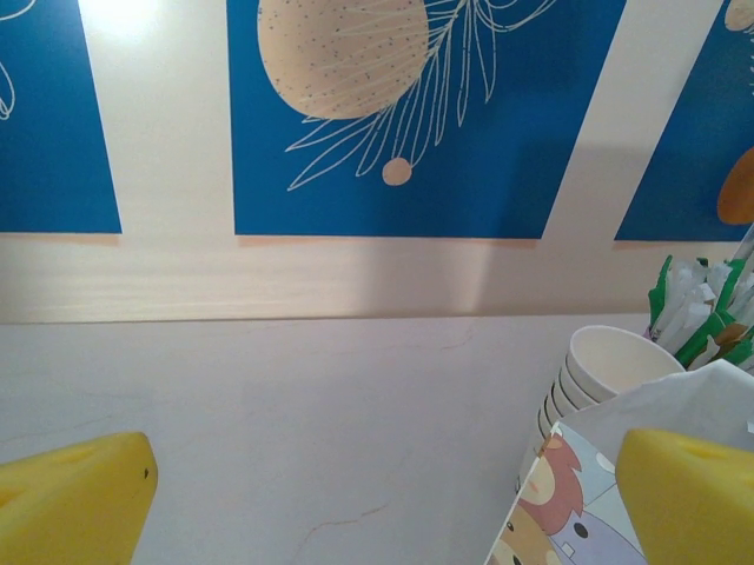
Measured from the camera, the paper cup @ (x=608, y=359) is 36.1 centimeters away.
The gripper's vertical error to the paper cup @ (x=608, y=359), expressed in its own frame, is 14.0 centimeters down.
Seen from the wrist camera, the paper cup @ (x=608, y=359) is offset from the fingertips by 17.8 centimeters right.
